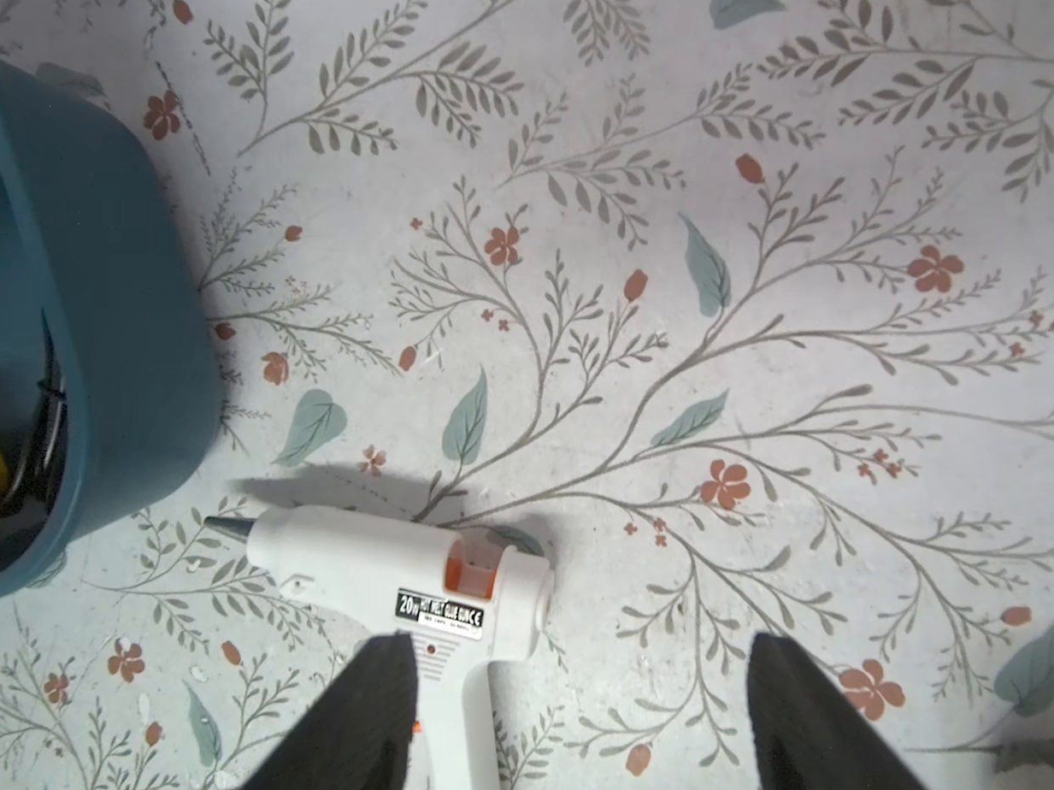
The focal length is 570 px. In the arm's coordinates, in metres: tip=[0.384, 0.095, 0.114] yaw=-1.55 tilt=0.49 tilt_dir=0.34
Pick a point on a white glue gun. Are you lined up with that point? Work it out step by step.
White glue gun: pixel (446, 586)
Where the gripper would land: (632, 507)
Error right in the picture ~ -0.057 m
Error up in the picture ~ -0.022 m
Picture right, in the arm's axes = (cos(yaw), sin(yaw)) = (cos(-1.55), sin(-1.55)) = (0.021, -1.000)
Picture up, in the arm's axes = (-sin(yaw), cos(yaw)) = (1.000, 0.021)
Move = error right * picture right + error up * picture up = -0.057 * (0.021, -1.000) + (-0.022) * (1.000, 0.021) = (-0.023, 0.057) m
Goal = tip + move = (0.384, 0.095) + (-0.023, 0.057) = (0.361, 0.152) m
Distance to move = sqrt((-0.023)**2 + 0.057**2) = 0.061 m
Lined up (within 0.02 m)? 0.061 >= 0.02, so no
